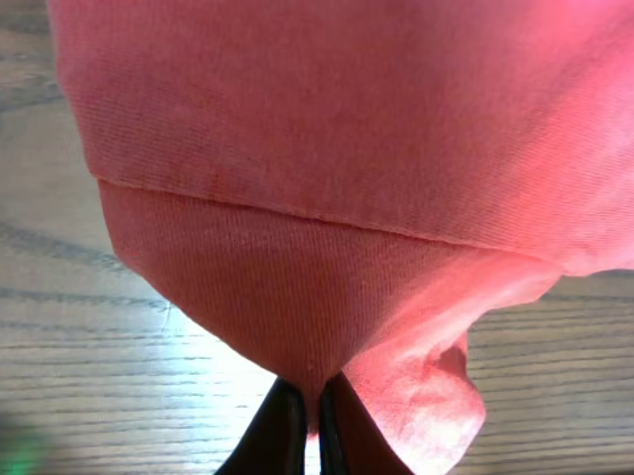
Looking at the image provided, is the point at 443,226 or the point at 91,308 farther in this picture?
the point at 91,308

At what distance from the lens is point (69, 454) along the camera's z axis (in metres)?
0.179

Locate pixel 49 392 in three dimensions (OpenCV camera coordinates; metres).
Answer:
(-0.106, 0.062, 0.168)

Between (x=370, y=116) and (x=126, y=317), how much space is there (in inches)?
4.51

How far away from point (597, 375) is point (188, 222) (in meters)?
0.194

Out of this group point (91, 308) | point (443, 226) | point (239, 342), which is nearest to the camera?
point (239, 342)

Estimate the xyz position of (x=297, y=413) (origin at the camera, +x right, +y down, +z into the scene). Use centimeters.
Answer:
(-0.3, 3.0, 7.3)

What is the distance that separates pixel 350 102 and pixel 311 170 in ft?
0.079

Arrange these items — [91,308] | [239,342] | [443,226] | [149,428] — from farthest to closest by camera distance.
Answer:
[149,428] > [91,308] > [443,226] > [239,342]

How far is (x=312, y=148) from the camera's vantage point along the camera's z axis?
0.433 ft

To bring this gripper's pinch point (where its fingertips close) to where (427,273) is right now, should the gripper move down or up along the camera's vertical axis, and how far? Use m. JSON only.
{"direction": "up", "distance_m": 0.023}

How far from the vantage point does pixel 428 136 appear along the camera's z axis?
0.134m

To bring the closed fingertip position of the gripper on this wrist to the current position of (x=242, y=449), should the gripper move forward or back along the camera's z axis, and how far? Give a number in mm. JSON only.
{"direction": "back", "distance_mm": 35}

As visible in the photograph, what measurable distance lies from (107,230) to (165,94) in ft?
0.171

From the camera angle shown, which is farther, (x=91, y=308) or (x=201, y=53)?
(x=91, y=308)

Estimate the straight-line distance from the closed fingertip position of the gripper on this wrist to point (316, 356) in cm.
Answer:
0.7

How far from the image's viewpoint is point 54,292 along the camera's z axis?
0.503ft

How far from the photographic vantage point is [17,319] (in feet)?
0.509

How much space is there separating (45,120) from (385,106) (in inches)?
4.18

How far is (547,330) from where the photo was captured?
7.27 inches

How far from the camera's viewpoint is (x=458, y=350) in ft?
0.527

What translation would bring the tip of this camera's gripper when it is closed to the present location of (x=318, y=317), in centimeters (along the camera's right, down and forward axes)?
(0.3, -1.3, 1.6)

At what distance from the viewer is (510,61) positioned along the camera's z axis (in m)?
0.131

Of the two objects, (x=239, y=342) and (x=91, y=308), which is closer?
(x=239, y=342)

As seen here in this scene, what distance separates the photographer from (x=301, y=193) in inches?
5.18

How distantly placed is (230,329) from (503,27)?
0.119 meters

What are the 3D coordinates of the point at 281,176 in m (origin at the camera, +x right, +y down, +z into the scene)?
(-0.011, -0.019, 0.132)
